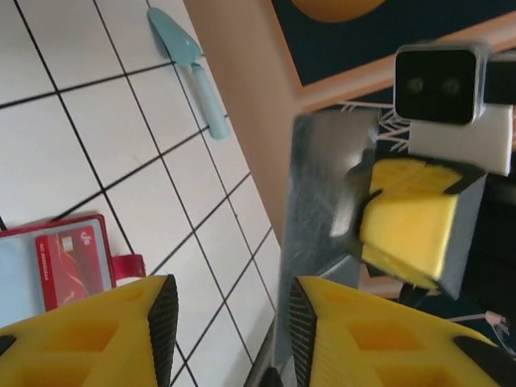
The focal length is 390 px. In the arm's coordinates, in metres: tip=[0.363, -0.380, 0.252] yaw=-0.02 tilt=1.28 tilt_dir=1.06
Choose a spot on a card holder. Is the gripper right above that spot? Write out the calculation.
Card holder: pixel (1, 292)
Going straight down, the gripper lands: left of the image
Offset right in the image ~ 0.066 m
Offset up in the image ~ 0.035 m
Image right, in the arm's axes = (cos(yaw), sin(yaw)) = (cos(-0.02), sin(-0.02)) = (1.000, -0.020)
Image up, in the arm's axes = (-sin(yaw), cos(yaw)) = (0.020, 1.000)
Move = offset right * image right + offset up * image up = 0.066 * (1.000, -0.020) + 0.035 * (0.020, 1.000) = (0.067, 0.034) m
New position = tip + move = (0.363, -0.380) + (0.067, 0.034) = (0.430, -0.346) m
Length of the move = sqrt(0.067**2 + 0.034**2) = 0.075 m
Lined up (within 0.02 m)? 0.075 >= 0.02, so no
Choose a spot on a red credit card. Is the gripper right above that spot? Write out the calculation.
Red credit card: pixel (71, 258)
Going straight down, the gripper lands: left of the image
Offset right in the image ~ 0.113 m
Offset up in the image ~ 0.070 m
Image right, in the arm's axes = (cos(yaw), sin(yaw)) = (cos(-0.02), sin(-0.02)) = (1.000, -0.020)
Image up, in the arm's axes = (-sin(yaw), cos(yaw)) = (0.020, 1.000)
Move = offset right * image right + offset up * image up = 0.113 * (1.000, -0.020) + 0.070 * (0.020, 1.000) = (0.114, 0.068) m
New position = tip + move = (0.363, -0.380) + (0.114, 0.068) = (0.477, -0.312) m
Length of the move = sqrt(0.114**2 + 0.068**2) = 0.133 m
Lined up (within 0.02 m)? 0.133 >= 0.02, so no
